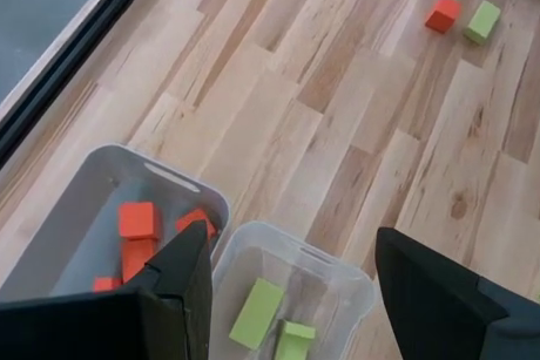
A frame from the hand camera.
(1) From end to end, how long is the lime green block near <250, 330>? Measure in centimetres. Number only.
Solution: 6.2
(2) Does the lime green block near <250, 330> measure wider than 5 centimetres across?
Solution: No
